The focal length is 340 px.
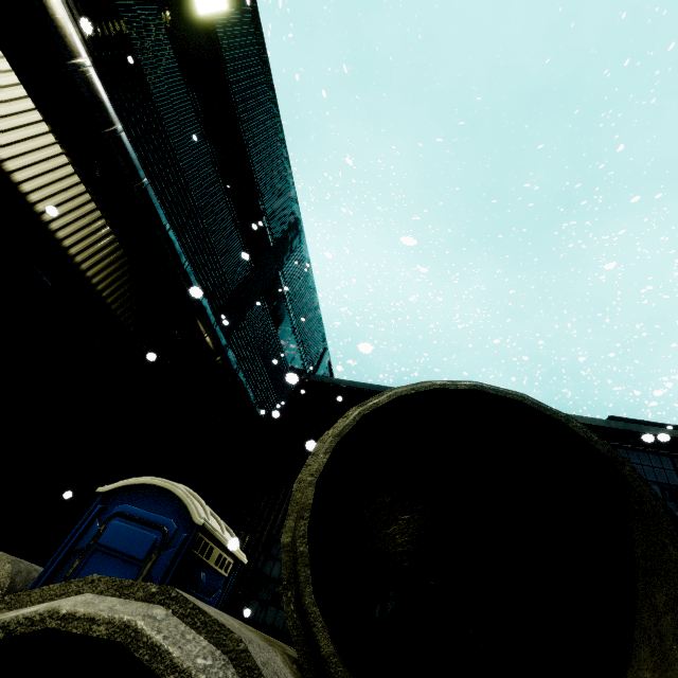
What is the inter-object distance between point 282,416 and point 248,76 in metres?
10.6

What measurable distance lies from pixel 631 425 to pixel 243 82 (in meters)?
14.1

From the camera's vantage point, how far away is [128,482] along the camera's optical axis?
13.6ft

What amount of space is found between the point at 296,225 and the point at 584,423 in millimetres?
12194

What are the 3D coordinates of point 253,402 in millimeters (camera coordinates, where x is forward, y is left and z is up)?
(10430, 2624, -1939)

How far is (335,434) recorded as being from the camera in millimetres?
2229

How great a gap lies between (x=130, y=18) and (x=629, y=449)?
1409 cm

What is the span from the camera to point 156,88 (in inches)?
302

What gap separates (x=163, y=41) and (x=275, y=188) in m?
5.66

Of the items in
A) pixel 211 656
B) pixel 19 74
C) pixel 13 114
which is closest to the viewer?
pixel 211 656

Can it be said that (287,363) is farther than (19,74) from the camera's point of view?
Yes

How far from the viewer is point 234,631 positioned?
3.71 feet

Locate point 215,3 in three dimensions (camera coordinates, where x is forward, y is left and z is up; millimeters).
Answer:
(6352, 2312, 6282)

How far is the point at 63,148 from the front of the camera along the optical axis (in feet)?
17.4

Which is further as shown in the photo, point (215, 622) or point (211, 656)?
point (215, 622)

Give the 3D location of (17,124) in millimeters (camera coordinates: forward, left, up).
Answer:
(5379, 5102, 3404)

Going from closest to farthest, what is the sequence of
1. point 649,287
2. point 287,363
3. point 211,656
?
1. point 211,656
2. point 649,287
3. point 287,363

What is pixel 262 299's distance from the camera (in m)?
13.0

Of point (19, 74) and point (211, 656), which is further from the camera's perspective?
point (19, 74)

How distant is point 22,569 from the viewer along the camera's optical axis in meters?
4.51

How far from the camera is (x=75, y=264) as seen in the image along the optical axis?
6441 millimetres

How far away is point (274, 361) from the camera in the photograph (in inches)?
270

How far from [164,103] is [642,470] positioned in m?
13.5
